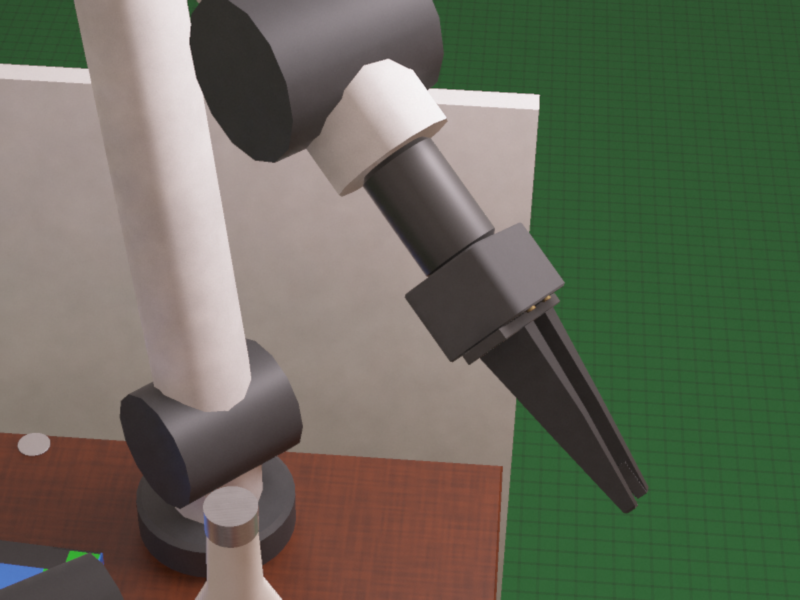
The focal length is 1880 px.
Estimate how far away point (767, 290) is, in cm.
287.0
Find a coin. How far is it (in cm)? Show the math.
Location: (34, 444)
Endpoints: (18, 445), (49, 445)
Size in the image = 49 - 18 = 31 px
True size ≈ 2.4 cm
Depth = focal length · true size / size in the image = 1880 · 2.4 / 31 = 145.5 cm
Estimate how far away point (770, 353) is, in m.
2.760
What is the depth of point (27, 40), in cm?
336.7
